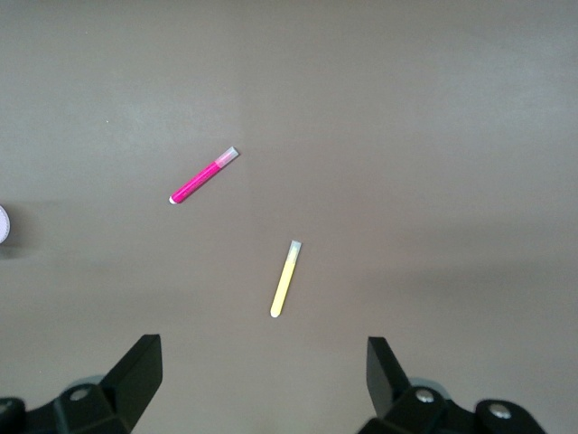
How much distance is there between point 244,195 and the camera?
0.559 metres

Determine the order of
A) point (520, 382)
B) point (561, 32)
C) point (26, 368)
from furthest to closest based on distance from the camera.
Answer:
point (26, 368) > point (520, 382) > point (561, 32)

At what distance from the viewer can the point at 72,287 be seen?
59.9 centimetres

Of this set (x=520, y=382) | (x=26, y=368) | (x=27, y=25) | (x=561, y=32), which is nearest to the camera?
(x=561, y=32)

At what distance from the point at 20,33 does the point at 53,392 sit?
613 mm

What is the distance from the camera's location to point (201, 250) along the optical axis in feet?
1.893

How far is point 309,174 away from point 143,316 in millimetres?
374

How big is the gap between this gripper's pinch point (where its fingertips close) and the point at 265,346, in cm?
46.3

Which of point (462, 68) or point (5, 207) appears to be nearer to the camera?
point (462, 68)

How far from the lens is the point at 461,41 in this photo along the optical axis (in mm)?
507

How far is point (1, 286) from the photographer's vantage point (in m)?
0.606

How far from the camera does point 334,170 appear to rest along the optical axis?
546 mm

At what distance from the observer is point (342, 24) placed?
51.3 centimetres

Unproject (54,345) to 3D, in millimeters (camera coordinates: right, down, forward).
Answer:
(-422, 227, 618)

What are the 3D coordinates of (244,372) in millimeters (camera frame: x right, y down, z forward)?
(-82, 267, 607)

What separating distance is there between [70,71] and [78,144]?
0.112 meters

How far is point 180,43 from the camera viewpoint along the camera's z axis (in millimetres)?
529

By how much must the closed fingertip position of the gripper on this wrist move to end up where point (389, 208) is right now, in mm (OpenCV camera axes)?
(166, -75, 386)

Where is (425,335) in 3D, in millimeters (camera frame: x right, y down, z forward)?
(224, 195, 579)

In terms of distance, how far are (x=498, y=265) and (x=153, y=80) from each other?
2.024ft

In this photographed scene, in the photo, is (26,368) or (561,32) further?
(26,368)

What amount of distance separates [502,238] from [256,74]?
1.512 feet

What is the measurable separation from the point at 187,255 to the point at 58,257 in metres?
0.227

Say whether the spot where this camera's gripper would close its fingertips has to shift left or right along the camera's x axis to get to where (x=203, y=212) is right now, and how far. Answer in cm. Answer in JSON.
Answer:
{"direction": "left", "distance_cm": 13.1}

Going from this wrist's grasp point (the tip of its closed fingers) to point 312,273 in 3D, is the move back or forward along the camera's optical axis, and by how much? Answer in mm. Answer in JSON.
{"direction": "forward", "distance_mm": 409}

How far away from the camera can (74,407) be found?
100 mm

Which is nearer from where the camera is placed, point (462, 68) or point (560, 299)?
point (462, 68)
